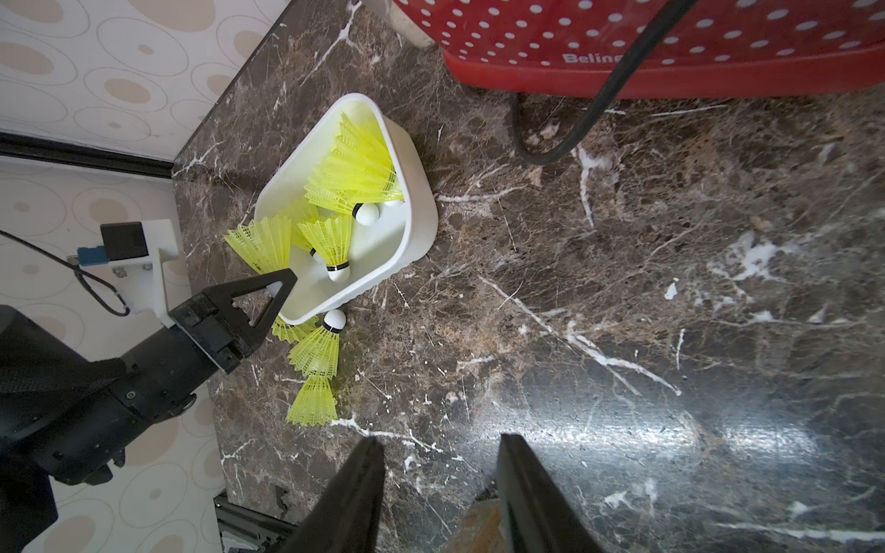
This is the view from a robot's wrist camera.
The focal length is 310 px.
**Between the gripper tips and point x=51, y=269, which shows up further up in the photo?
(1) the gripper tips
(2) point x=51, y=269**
2

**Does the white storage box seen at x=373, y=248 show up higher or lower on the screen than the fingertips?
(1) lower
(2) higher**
2

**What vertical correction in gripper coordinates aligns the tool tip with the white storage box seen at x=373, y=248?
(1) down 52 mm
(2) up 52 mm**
1

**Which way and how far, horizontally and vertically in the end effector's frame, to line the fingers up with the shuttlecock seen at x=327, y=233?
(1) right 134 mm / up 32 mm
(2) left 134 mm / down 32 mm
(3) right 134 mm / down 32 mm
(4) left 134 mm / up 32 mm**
2

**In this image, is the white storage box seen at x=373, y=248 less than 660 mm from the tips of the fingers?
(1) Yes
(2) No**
1

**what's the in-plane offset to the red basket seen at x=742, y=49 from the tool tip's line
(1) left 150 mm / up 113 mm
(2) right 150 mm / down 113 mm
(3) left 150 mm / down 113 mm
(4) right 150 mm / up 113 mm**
4

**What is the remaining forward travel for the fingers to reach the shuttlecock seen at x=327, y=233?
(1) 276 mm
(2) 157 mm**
1

